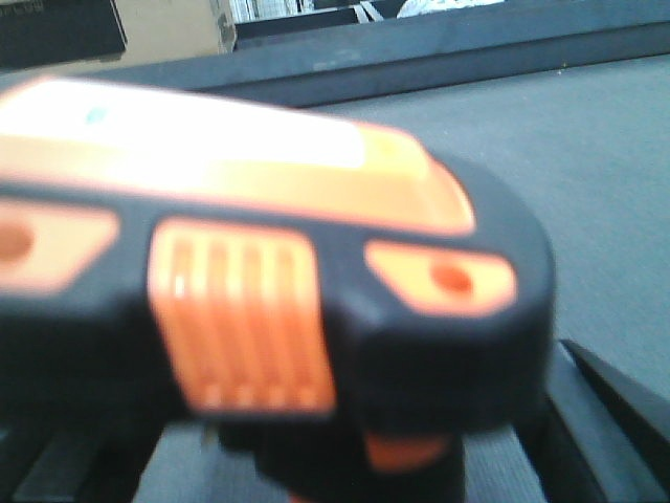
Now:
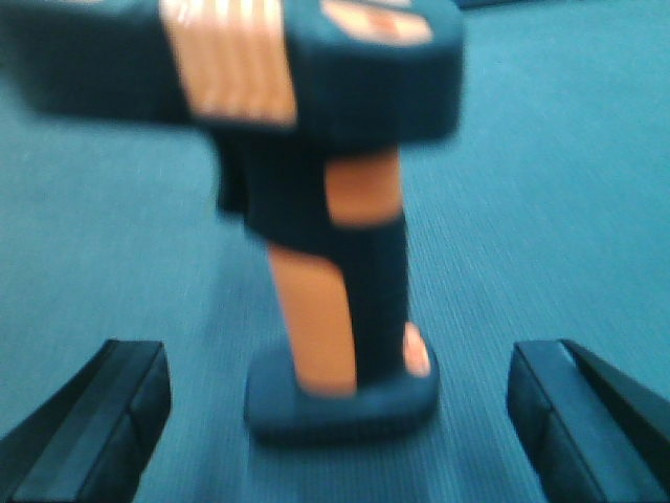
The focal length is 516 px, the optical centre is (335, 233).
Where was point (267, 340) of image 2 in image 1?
out of view
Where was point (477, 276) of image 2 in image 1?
hidden
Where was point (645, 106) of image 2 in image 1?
[655, 195]
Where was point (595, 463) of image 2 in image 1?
on the gripper
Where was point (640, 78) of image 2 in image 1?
[644, 161]
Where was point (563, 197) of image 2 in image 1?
[584, 309]
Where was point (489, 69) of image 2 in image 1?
[487, 153]
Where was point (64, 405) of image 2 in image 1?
on the gripper
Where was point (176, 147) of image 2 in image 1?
hidden
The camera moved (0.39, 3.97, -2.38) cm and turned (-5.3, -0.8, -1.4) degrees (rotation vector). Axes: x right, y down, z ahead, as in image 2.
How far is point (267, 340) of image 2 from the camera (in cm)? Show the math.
Same point in image 1: out of view, so can't triangulate
Depth ≈ 23.7 cm
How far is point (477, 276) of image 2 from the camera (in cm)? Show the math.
Same point in image 1: hidden, so can't triangulate
Depth ≈ 26.1 cm
